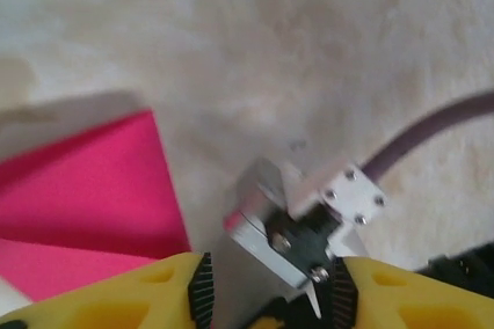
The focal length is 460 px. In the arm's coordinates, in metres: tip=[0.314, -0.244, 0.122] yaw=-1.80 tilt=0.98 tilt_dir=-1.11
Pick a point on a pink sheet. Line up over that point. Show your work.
Pink sheet: pixel (78, 211)
Going straight down, the gripper lands at: (54, 224)
Gap right in the picture ≈ 0.008 m
Gap up in the picture ≈ 0.004 m
Picture right, in the arm's axes = (cos(yaw), sin(yaw)) = (cos(-1.80), sin(-1.80)) = (-0.227, -0.974)
Picture up, in the arm's axes = (-sin(yaw), cos(yaw)) = (0.974, -0.227)
Move = gap right * picture right + gap up * picture up = 0.008 * (-0.227, -0.974) + 0.004 * (0.974, -0.227) = (0.002, -0.009) m
Goal = tip + move = (0.314, -0.244) + (0.002, -0.009) = (0.316, -0.253) m
Length of the move = sqrt(0.002^2 + (-0.009)^2) = 0.009 m
Lined up before moving (within 0.02 m)? 0.009 < 0.02, so yes
